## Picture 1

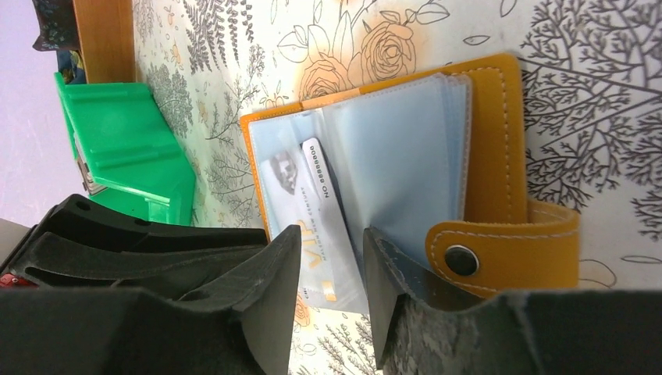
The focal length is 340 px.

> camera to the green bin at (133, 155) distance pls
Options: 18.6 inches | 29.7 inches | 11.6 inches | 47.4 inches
11.6 inches
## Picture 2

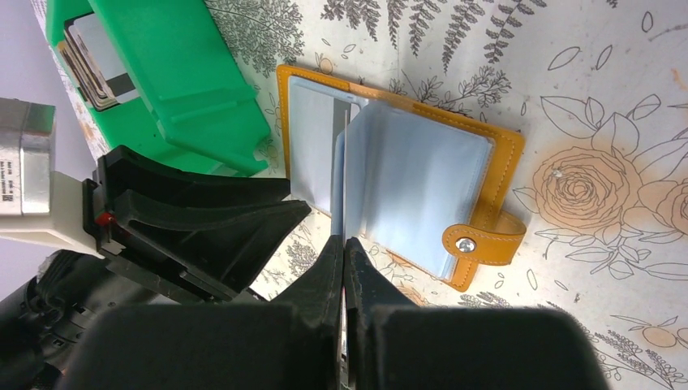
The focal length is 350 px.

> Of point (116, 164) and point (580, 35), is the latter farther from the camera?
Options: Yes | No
No
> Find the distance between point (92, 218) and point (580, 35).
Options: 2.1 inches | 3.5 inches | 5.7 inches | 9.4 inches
9.4 inches
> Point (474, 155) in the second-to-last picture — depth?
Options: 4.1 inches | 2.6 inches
4.1 inches
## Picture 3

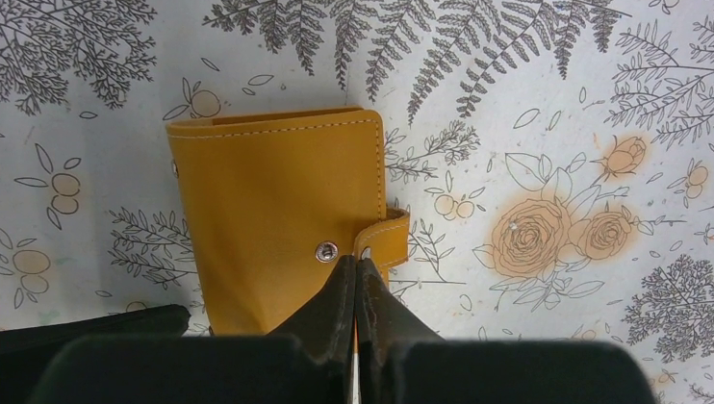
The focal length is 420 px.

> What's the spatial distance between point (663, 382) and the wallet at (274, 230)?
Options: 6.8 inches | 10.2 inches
10.2 inches
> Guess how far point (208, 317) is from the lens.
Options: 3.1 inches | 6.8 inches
6.8 inches
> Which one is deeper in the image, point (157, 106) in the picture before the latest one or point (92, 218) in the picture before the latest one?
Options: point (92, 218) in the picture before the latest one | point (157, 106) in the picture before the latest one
point (157, 106) in the picture before the latest one
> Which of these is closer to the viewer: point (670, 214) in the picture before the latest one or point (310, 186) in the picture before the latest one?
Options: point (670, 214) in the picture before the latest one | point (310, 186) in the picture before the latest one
point (670, 214) in the picture before the latest one
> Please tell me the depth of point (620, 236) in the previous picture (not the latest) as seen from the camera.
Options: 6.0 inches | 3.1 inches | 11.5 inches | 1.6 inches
6.0 inches
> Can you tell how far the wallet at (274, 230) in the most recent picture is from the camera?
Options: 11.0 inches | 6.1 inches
6.1 inches
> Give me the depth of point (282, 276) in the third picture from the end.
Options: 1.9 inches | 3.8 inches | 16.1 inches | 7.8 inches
3.8 inches
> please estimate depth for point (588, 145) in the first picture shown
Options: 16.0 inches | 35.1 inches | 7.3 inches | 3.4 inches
3.4 inches
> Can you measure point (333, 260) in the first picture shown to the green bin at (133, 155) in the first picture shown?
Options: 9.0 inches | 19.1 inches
9.0 inches
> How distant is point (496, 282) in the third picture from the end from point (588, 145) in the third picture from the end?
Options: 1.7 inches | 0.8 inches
1.7 inches
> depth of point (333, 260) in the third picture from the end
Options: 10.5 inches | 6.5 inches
6.5 inches
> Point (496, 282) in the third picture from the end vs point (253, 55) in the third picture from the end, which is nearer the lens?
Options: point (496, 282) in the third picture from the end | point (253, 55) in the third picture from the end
point (496, 282) in the third picture from the end
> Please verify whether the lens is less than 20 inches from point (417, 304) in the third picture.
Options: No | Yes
Yes
